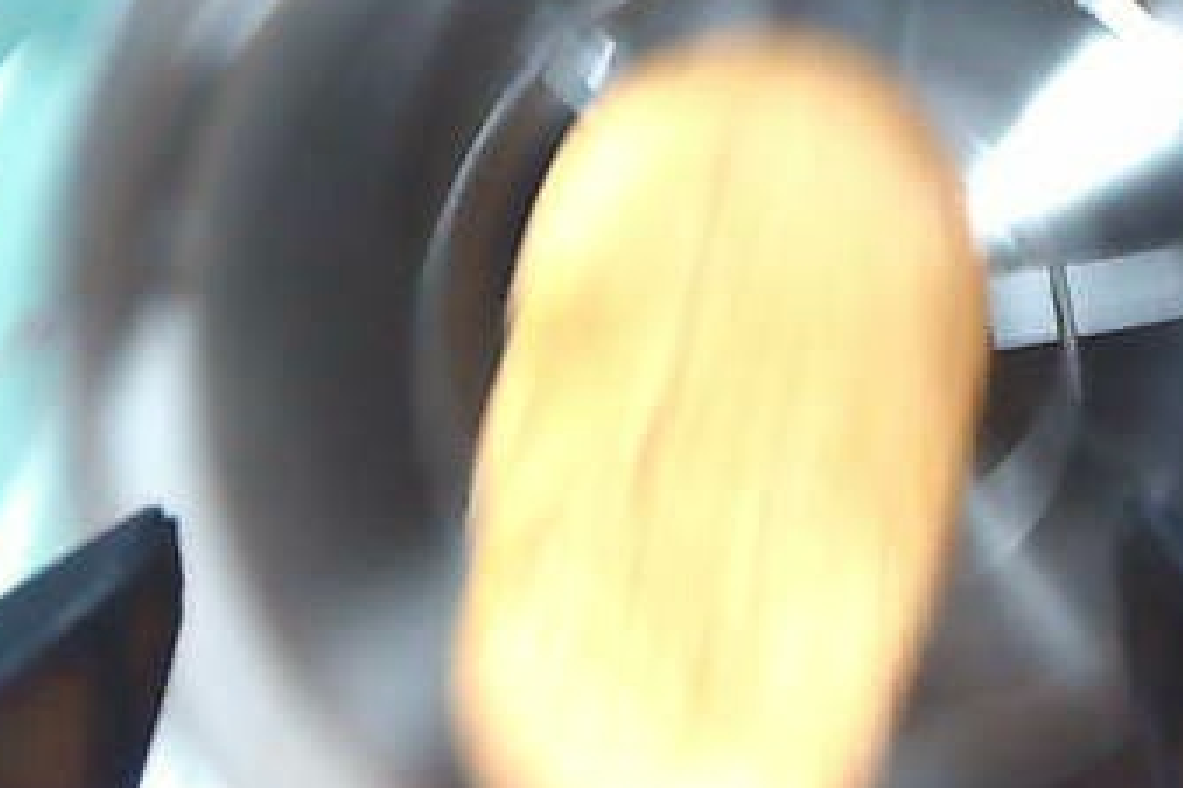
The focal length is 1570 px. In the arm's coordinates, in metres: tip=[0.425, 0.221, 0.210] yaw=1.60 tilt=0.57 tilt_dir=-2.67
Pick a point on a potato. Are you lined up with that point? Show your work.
Potato: at (722, 471)
Spot straight below the gripper: (743, 526)
Offset right in the picture ≈ -0.002 m
Offset up in the picture ≈ 0.005 m
Picture right, in the arm's axes = (cos(yaw), sin(yaw)) = (cos(1.60), sin(1.60)) = (-0.029, 1.000)
Picture up, in the arm's axes = (-sin(yaw), cos(yaw)) = (-1.000, -0.029)
Move = offset right × picture right + offset up × picture up = -0.002 × (-0.029, 1.000) + 0.005 × (-1.000, -0.029) = (-0.005, -0.002) m
Goal = tip + move = (0.425, 0.221) + (-0.005, -0.002) = (0.420, 0.219) m
Length of the move = √((-0.005)² + (-0.002)²) = 0.005 m
Lined up (within 0.02 m)? 0.005 < 0.02, so yes
